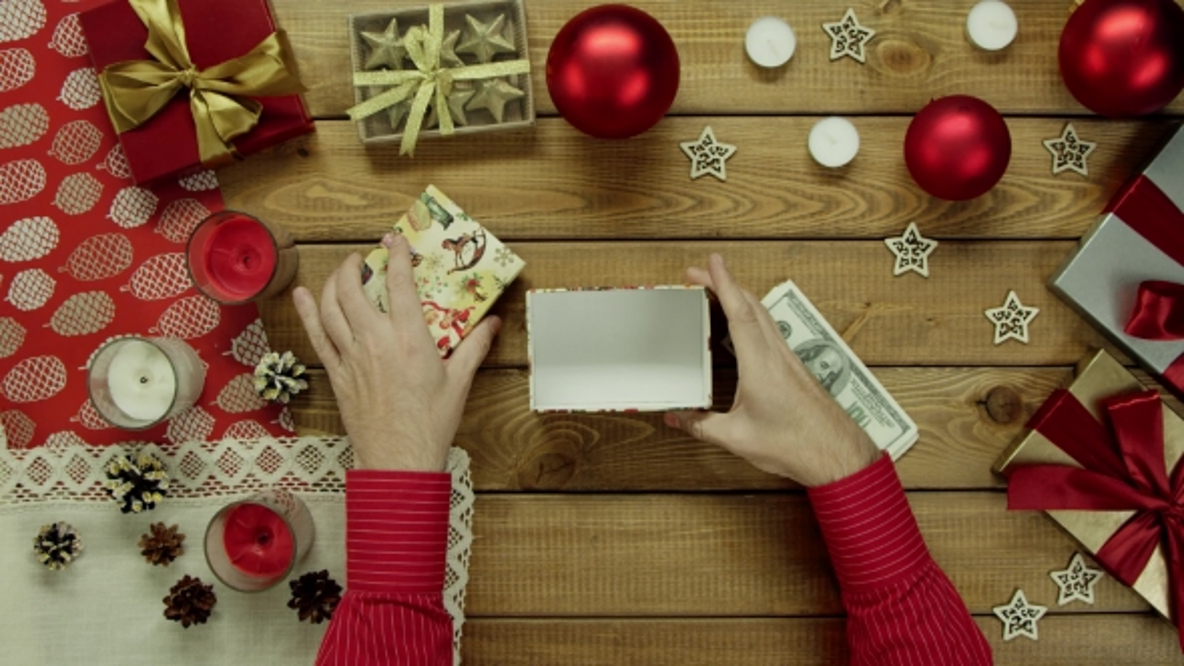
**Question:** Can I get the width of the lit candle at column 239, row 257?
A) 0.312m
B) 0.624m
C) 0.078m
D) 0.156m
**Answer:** C) 0.078m

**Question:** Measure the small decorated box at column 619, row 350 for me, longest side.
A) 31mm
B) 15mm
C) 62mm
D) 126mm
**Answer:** D) 126mm

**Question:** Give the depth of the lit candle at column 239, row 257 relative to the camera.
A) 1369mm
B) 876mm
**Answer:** B) 876mm

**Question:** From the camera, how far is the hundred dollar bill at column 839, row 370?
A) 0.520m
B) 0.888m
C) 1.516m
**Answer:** B) 0.888m

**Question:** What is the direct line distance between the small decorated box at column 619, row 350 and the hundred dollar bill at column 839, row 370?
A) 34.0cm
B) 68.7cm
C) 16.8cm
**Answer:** C) 16.8cm

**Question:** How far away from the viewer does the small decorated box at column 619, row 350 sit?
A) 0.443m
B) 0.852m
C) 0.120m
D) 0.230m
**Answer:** B) 0.852m

